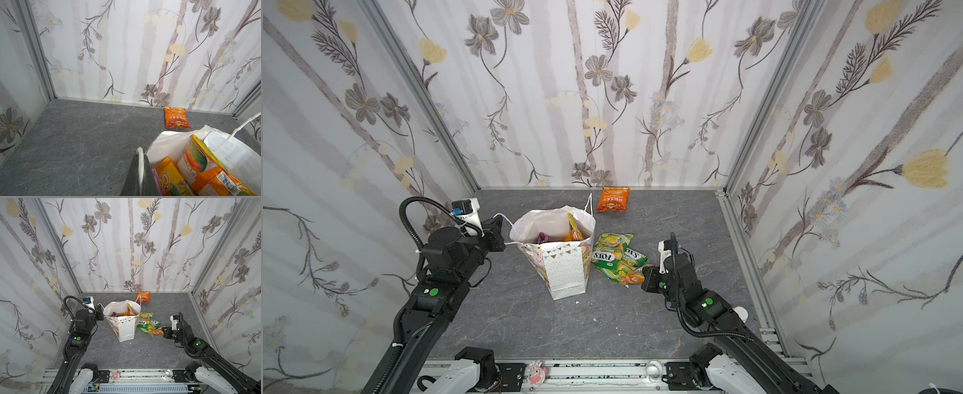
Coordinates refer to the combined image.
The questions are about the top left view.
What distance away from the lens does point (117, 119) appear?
536 millimetres

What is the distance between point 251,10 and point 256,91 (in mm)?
481

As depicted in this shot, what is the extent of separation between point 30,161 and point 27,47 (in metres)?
0.368

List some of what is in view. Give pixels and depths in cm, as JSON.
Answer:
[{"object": "orange packet", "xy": [206, 169], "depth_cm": 20.0}]

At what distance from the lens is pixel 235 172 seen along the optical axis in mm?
206

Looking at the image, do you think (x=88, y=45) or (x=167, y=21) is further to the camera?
(x=88, y=45)

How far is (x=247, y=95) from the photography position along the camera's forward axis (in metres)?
0.670

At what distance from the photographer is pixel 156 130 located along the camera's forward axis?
0.520 metres

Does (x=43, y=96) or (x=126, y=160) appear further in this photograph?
(x=43, y=96)

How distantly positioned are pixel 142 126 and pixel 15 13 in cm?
58.1

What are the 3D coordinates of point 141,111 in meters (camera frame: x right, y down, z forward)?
(0.063, 0.068, 0.603)

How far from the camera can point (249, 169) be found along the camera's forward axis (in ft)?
0.630

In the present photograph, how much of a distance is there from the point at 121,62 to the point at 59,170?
43.8cm

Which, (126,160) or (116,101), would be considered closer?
(126,160)

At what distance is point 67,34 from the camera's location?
0.451 m

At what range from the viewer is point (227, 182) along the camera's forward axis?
176mm

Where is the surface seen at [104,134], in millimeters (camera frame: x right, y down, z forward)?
(-104, 141, 469)

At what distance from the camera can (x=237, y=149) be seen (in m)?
0.209
